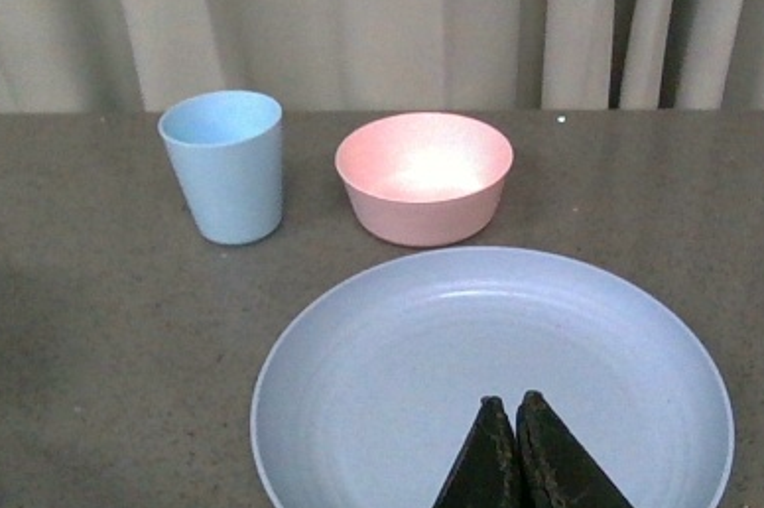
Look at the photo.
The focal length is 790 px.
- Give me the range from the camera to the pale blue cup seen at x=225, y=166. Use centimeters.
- 47.3 cm
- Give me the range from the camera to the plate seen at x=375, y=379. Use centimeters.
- 40.6 cm
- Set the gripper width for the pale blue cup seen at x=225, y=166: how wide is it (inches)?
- 2.5 in
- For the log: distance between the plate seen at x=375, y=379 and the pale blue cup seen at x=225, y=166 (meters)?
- 0.166 m
